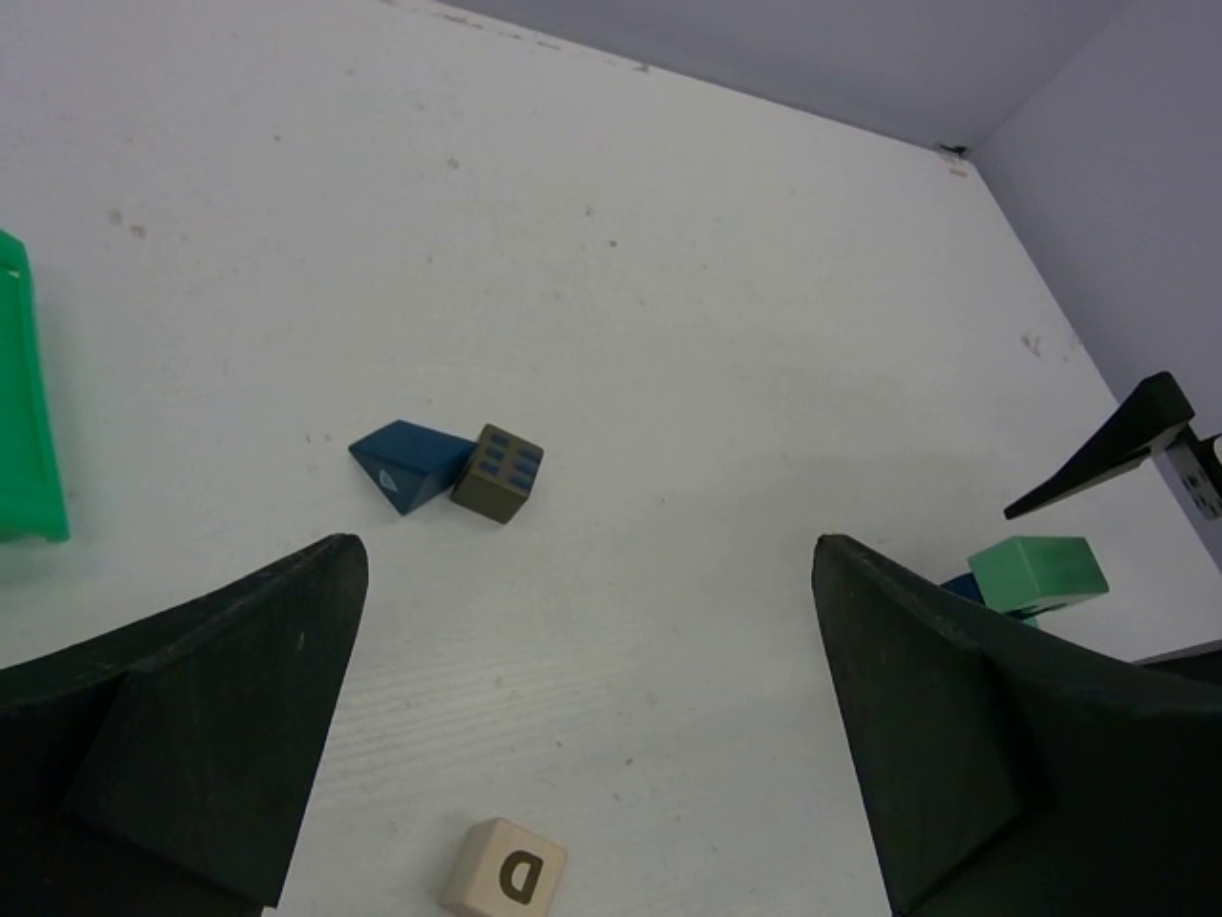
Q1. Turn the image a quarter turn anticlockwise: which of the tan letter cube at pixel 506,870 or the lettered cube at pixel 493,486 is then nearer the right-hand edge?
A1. The tan letter cube

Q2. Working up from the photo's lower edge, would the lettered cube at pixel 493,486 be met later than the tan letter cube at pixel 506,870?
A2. Yes

